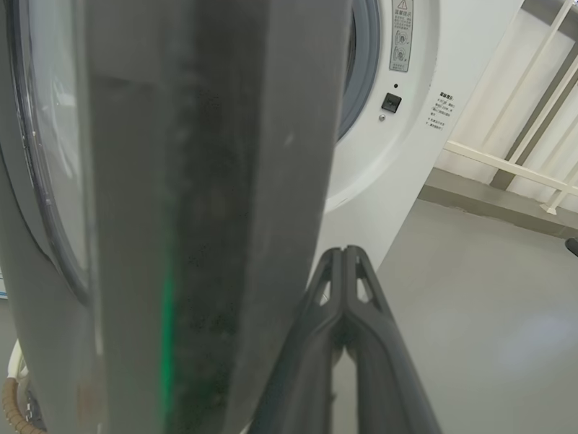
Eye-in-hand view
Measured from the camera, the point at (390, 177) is 0.485 metres away.
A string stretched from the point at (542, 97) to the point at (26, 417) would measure 1.621 metres.
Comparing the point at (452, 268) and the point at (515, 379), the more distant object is the point at (452, 268).
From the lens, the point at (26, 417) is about 0.376 metres away.
